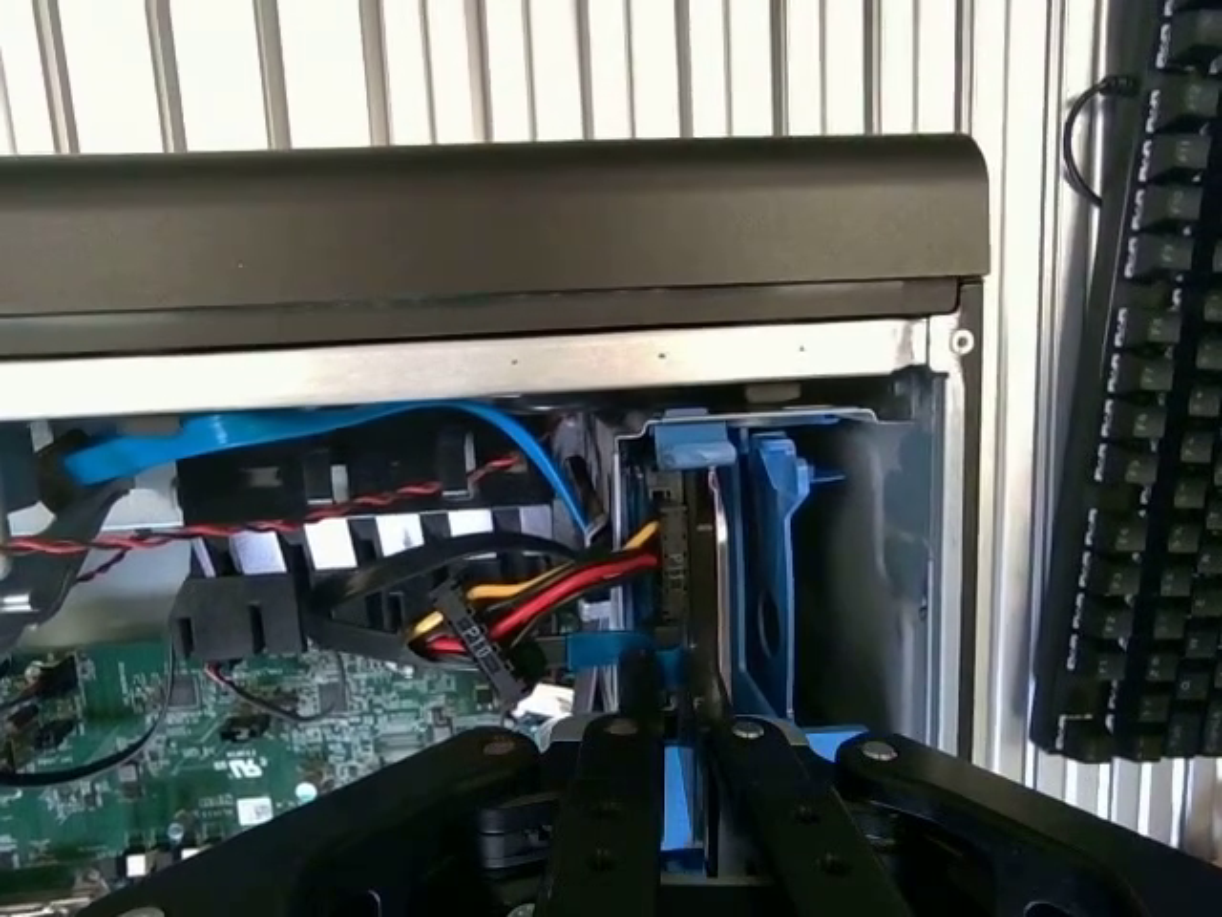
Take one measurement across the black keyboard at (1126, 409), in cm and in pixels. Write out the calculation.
Actual size ≈ 28.2 cm
Endpoints: (1126, 104), (1126, 757)
Size in the image = 757 − 104 = 653 px
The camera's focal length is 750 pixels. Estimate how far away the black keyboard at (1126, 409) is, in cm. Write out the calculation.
Distance from the camera = focal length × actual size ÷ size in the image = 750 × 28.2 ÷ 653 = 32.4 cm
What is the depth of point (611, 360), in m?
0.146
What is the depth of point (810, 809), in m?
0.086
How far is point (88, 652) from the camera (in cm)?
29.6
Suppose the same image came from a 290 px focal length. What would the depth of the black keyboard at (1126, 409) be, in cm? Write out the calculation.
Distance from the camera = focal length × actual size ÷ size in the image = 290 × 28.2 ÷ 653 = 12.5 cm
